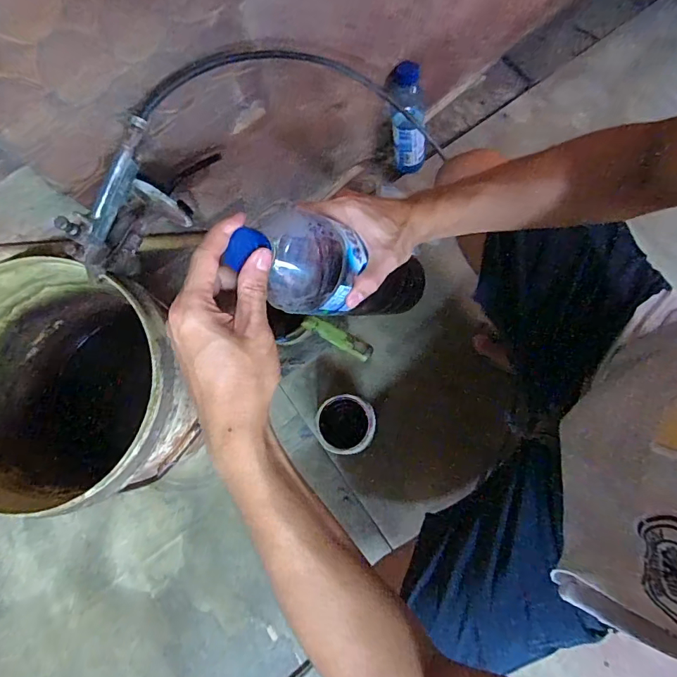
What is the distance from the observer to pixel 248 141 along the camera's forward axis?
687mm

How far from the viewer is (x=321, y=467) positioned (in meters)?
0.836

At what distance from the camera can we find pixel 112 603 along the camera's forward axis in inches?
31.31

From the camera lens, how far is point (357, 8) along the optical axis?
0.627m

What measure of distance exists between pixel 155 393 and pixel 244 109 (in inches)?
16.47

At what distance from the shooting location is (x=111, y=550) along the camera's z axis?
32.72 inches

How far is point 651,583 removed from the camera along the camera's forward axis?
283mm

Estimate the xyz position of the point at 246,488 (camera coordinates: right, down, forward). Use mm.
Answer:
(-59, 96, 278)

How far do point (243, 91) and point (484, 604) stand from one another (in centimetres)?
71.7

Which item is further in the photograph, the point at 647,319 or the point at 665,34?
the point at 665,34

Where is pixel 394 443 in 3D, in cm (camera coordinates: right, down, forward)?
(10.9, 20.3, 84.8)

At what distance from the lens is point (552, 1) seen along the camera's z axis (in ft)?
3.143

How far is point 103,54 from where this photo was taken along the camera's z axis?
45.7 cm

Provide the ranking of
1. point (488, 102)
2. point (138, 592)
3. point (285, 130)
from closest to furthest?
1. point (285, 130)
2. point (138, 592)
3. point (488, 102)

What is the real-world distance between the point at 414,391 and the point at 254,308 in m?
0.600

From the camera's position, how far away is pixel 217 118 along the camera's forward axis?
2.003 ft

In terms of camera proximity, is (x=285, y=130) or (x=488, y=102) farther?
(x=488, y=102)

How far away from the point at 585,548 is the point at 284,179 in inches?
28.52

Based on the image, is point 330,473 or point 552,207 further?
point 330,473

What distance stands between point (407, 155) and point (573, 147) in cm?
55.4

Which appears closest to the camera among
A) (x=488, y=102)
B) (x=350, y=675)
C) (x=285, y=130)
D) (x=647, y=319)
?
(x=350, y=675)

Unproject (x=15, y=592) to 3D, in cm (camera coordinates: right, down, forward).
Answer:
(-61.0, 48.1, 82.5)

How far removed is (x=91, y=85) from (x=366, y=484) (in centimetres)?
73.3
